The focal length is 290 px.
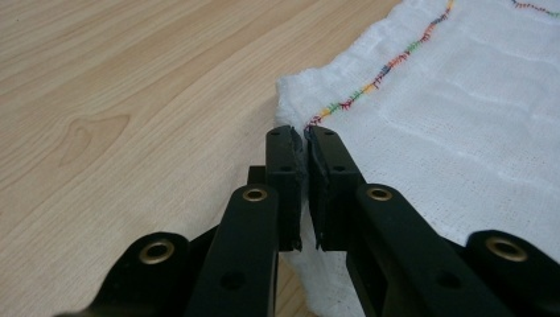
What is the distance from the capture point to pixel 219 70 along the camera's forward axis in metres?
0.16

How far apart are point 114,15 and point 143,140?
0.10 metres

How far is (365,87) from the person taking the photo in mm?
164

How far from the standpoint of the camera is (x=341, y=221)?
0.08 meters

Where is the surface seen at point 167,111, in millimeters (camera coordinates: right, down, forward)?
(-58, -24, 148)

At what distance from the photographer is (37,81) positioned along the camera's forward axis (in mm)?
151

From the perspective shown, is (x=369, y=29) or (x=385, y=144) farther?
(x=369, y=29)

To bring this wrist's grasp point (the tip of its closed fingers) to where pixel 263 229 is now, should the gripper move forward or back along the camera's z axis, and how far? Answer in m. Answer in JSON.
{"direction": "back", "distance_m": 0.049}

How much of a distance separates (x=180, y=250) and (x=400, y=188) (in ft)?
0.33

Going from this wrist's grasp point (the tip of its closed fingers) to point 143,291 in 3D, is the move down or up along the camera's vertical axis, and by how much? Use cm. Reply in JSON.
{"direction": "down", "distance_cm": 1.7}

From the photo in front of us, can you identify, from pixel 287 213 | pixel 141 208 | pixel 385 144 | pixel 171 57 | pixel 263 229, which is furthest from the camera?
pixel 171 57

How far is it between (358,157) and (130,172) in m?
0.11

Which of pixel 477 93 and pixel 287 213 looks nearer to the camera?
pixel 287 213

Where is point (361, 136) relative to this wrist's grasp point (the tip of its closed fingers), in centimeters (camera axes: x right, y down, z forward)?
(3.1, -1.7, 3.3)

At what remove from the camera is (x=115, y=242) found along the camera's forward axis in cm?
11.7

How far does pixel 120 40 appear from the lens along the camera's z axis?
0.17 meters

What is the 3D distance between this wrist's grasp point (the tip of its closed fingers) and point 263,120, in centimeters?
4.8

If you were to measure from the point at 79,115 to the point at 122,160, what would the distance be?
0.04m

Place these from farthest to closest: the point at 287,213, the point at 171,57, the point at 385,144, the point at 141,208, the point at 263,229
the point at 171,57 → the point at 385,144 → the point at 141,208 → the point at 287,213 → the point at 263,229

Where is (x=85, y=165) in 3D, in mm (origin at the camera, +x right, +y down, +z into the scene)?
(-89, 4, 131)

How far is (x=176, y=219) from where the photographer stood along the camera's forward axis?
122 millimetres

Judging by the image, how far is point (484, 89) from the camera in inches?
6.67

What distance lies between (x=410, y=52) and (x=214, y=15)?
0.13 m

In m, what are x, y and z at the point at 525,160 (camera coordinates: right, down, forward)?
(0.128, 0.001, 0.148)

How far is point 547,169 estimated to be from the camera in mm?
145

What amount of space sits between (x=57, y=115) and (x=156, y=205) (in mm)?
74

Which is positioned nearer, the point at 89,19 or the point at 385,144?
the point at 385,144
